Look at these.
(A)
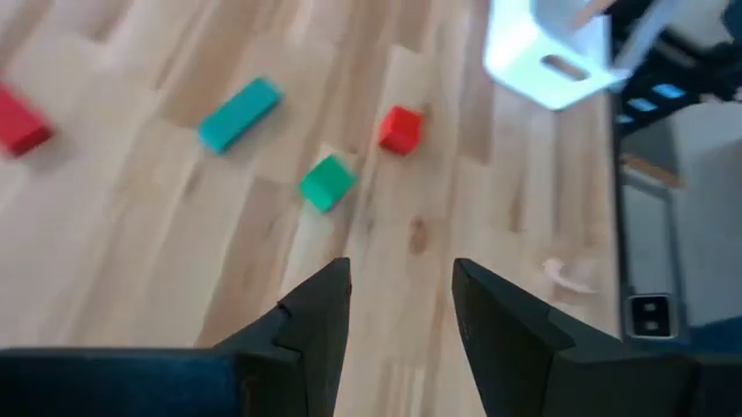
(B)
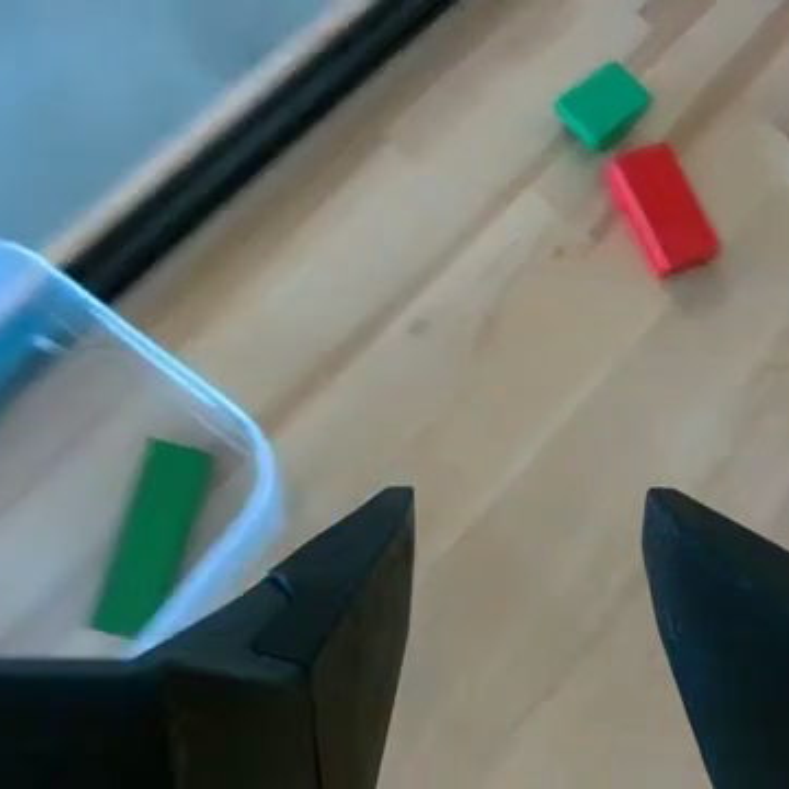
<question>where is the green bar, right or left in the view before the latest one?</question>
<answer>left</answer>
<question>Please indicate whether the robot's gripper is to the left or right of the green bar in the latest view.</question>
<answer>right</answer>
